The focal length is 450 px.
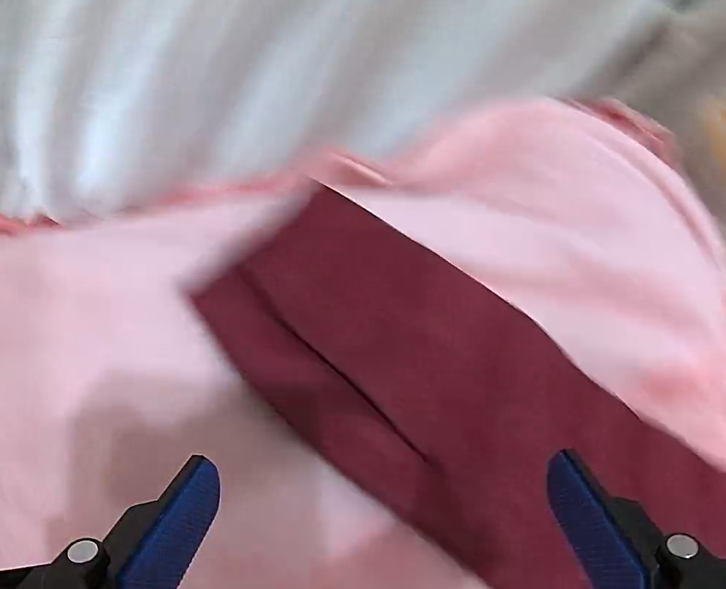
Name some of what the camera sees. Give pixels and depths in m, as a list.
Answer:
- maroon sleeve (417, 336): 0.212 m

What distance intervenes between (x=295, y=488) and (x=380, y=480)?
0.034 meters

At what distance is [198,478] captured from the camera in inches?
3.77

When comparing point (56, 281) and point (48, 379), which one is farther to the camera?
point (56, 281)

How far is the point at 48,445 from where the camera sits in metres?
0.126

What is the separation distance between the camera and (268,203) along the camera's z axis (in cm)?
23.8

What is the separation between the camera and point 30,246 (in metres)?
0.168

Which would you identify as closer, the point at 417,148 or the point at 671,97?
the point at 417,148

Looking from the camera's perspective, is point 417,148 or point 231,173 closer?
point 231,173

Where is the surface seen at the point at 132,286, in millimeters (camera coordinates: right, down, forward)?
(-102, -5, 181)

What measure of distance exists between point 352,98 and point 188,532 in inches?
9.79

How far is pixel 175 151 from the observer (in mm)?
221

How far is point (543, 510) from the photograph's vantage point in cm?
17.7

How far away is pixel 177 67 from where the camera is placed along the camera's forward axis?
18.2cm

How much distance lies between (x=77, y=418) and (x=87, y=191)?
0.117 metres

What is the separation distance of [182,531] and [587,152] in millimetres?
387

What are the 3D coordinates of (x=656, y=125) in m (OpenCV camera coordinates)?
(0.323, -0.196, 0.399)

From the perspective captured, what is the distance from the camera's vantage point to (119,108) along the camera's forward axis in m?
0.181
